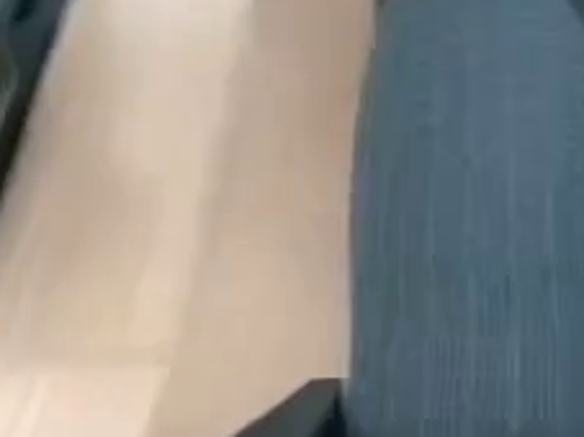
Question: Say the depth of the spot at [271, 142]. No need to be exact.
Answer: Roughly 16 cm.

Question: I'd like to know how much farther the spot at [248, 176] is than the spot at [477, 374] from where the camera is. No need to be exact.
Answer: I'd say 6 cm.

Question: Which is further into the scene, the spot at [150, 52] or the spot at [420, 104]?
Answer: The spot at [150, 52] is the more distant one.

